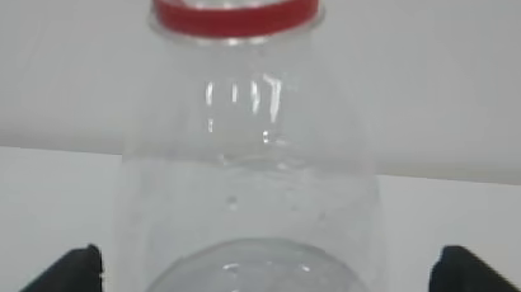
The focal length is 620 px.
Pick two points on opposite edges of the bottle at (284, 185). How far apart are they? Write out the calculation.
True span ≈ 17.6 cm
Opposite edges: (123, 185), (376, 185)
Span in pixels = 376 - 123 = 253 px
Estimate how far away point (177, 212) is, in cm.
41.0
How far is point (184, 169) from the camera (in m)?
0.45
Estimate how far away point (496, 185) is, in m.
0.42
